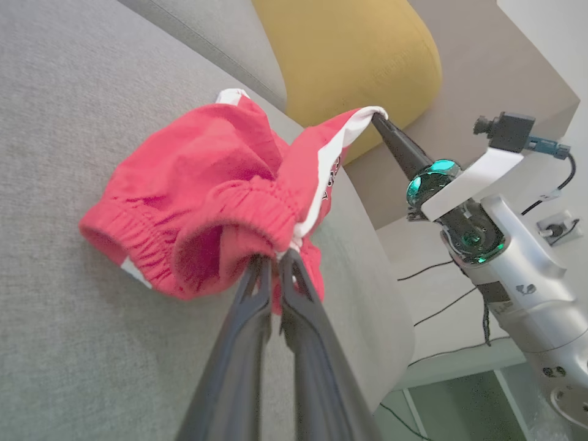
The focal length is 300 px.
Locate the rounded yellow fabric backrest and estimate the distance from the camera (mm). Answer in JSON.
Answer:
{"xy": [347, 56], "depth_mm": 721}

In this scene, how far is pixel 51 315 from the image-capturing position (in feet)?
0.395

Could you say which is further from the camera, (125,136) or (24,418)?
(125,136)

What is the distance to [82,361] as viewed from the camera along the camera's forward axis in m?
0.123

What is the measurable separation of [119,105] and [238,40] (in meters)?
0.543

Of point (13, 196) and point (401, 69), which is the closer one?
point (13, 196)

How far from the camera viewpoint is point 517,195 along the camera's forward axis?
964 mm

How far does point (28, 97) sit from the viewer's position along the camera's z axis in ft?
0.511

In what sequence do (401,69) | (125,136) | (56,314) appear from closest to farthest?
(56,314), (125,136), (401,69)

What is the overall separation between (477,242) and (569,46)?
1.067m

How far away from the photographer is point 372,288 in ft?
1.651

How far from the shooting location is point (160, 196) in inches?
6.03

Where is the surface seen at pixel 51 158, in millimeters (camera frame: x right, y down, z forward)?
(-130, -34, 150)

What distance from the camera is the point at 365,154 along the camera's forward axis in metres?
0.966

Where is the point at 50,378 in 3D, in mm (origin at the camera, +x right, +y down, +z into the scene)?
(-101, 65, 111)

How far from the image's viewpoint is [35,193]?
0.447 ft

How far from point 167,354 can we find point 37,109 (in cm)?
15.6

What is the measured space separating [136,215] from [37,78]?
115 mm
